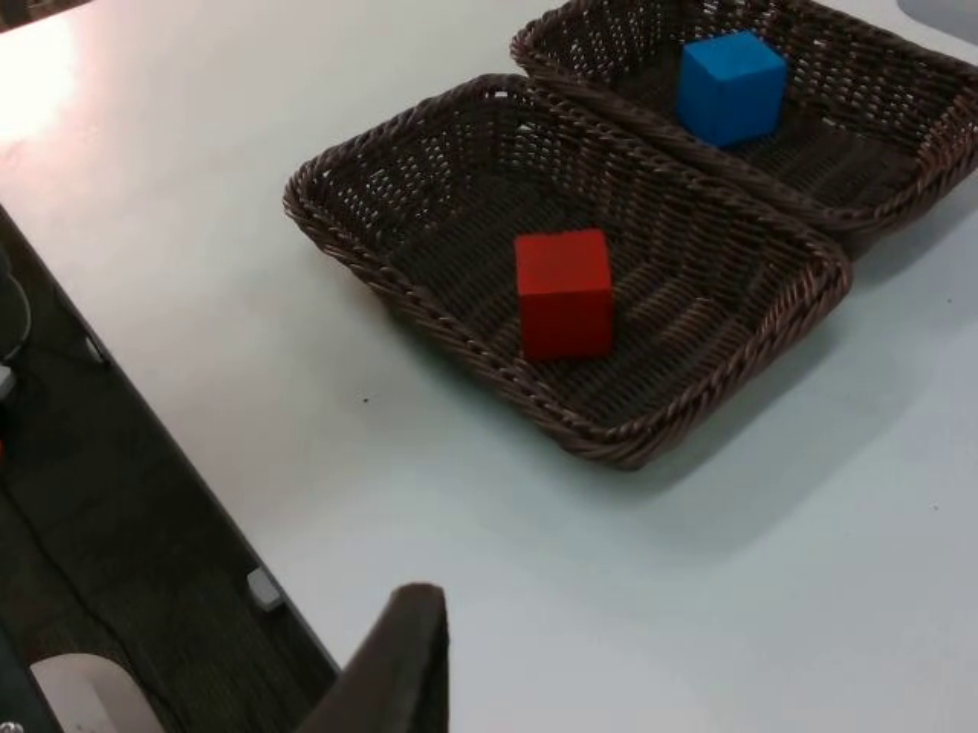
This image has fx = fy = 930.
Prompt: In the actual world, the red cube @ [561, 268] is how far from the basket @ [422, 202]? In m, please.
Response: 0.154 meters

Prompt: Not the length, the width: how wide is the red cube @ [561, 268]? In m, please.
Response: 0.047 meters

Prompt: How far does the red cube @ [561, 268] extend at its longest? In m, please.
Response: 0.067 meters

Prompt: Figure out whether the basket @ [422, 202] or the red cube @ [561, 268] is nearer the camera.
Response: The red cube

